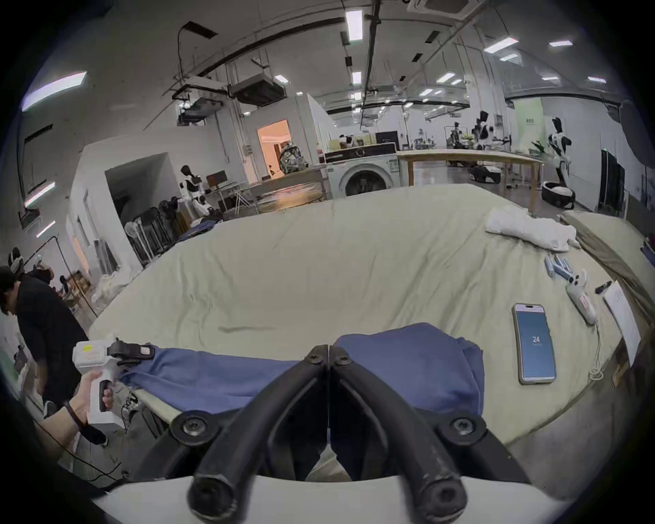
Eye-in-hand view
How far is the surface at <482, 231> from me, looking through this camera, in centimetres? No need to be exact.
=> 45 cm
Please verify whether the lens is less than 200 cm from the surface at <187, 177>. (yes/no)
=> No
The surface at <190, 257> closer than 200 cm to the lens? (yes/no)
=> Yes
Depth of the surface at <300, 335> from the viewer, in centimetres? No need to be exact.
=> 33 cm
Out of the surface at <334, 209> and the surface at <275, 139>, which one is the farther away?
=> The surface at <275, 139>
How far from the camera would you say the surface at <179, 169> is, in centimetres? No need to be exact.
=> 385 cm
